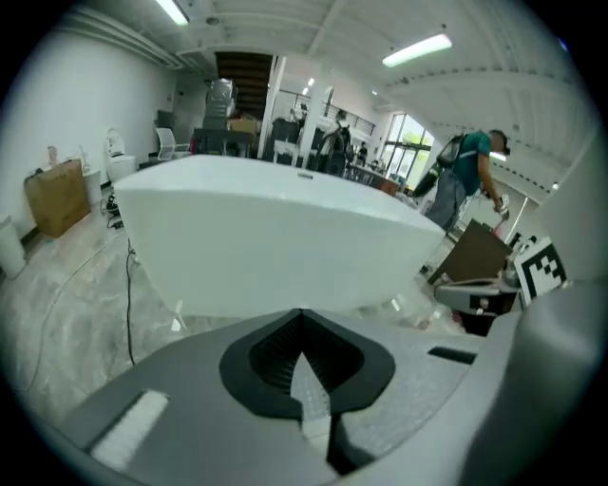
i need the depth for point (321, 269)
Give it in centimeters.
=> Roughly 53 centimeters.
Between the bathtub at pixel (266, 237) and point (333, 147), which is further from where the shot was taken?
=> My answer is point (333, 147).
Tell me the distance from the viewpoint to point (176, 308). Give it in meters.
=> 0.49 meters.
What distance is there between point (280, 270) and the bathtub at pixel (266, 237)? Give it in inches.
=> 6 inches or so.
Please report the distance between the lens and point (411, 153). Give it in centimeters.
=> The depth is 555 centimeters.
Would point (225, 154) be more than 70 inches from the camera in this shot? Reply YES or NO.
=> YES.
